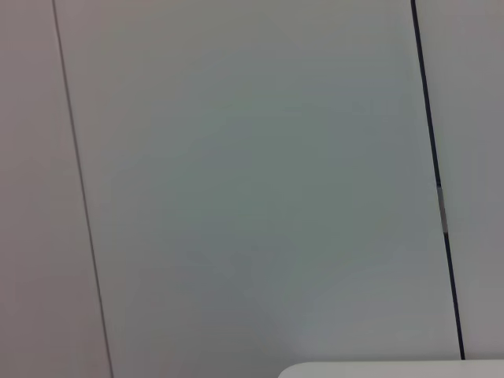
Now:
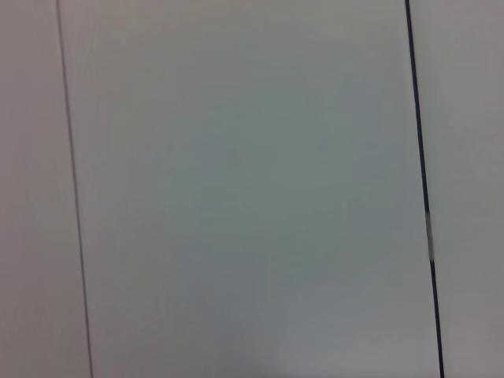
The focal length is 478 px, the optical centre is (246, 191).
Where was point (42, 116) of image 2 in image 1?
[43, 114]
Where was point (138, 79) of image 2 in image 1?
[137, 69]
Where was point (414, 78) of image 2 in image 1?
[418, 49]
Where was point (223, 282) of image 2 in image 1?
[235, 268]
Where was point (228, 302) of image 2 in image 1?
[242, 288]
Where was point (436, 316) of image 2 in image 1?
[453, 289]
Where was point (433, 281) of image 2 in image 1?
[448, 255]
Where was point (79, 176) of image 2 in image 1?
[84, 171]
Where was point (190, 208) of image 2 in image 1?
[197, 196]
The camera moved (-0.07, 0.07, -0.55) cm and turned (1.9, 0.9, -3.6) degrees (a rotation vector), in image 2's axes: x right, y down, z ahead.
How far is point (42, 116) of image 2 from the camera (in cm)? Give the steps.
Match in image 1: (43, 114)
Lens distortion: small
Corrected for the turn = (43, 114) rotated by (-1.9, -0.9, 3.6) degrees = (40, 117)
Parallax in x = 40 - 42 = -2 px, too small to triangulate
Estimated depth: about 61.6 cm
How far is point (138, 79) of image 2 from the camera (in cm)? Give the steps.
Match in image 1: (137, 69)
Lens distortion: small
Corrected for the turn = (137, 69) rotated by (-1.9, -0.9, 3.6) degrees = (137, 79)
Parallax in x = 137 - 138 = -1 px, too small to triangulate
Estimated depth: about 57.8 cm
